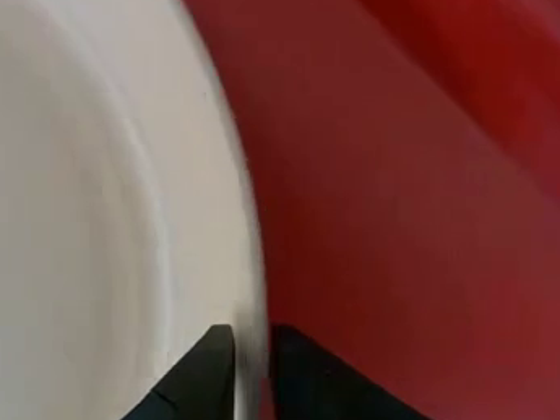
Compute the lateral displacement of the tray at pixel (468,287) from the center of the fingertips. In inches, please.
The lateral move that lines the hand up with the tray at pixel (468,287) is 2.1 inches right.
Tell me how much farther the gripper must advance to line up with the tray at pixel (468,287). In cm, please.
The along-axis distance from the fingertips to the tray at pixel (468,287) works out to 2.3 centimetres.
